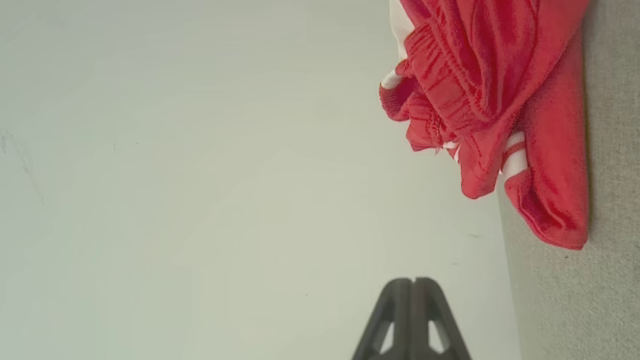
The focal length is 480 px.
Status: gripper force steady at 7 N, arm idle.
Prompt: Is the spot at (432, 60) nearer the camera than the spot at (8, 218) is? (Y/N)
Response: Y.

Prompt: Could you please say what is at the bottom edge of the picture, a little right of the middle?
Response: It is a dark gripper with its two fingers close together.

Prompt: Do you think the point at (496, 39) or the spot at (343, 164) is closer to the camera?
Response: The point at (496, 39).

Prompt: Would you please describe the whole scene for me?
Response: Most of the view is a plain, pale surface, with a grey textured strip running along the right side. A bunched-up piece of red cloth with white trim and a gathered section lies at the upper right. The tips of a dark gripper reach in from the bottom.

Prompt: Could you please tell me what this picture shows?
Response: The picture shows crumpled red fabric with white trim near the upper right of a pale, smooth surface, with a dark gripper at the bottom edge.

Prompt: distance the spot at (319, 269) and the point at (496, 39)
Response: About 43.8 cm.

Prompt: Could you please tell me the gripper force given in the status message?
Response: The gripper force is 7 N.

